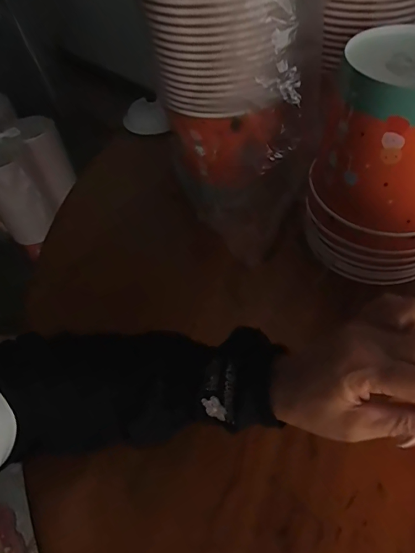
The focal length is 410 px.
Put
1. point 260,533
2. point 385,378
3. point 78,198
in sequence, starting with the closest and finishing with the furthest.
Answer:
1. point 385,378
2. point 260,533
3. point 78,198

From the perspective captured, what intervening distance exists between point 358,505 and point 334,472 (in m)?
0.029

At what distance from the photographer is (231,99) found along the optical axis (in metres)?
0.434

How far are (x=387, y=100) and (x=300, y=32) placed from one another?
0.105 meters

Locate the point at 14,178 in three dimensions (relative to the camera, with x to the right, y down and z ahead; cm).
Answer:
(-54.4, -27.8, 121.1)

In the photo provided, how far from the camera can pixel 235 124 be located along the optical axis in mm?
459

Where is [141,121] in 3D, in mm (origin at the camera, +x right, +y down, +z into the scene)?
(-110, -261, 706)

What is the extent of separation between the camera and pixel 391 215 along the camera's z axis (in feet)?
1.240

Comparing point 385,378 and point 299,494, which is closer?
point 385,378

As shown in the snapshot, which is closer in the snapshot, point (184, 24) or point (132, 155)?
point (184, 24)

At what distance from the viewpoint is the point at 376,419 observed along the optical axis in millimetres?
234

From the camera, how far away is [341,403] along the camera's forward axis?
23.3cm

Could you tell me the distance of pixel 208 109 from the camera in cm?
45.3

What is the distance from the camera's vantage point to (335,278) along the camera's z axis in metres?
0.460

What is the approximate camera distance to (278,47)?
0.352m

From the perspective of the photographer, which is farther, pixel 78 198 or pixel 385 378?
pixel 78 198

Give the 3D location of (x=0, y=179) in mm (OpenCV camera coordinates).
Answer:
(-570, -267, 1186)

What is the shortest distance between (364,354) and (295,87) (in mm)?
269

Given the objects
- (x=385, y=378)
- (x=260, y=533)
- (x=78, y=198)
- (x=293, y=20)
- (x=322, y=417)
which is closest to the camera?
(x=385, y=378)

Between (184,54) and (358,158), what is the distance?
0.198 m

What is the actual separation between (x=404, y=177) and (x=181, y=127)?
0.900 ft

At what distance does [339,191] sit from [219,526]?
31.0 cm

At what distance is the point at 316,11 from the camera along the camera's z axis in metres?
0.367
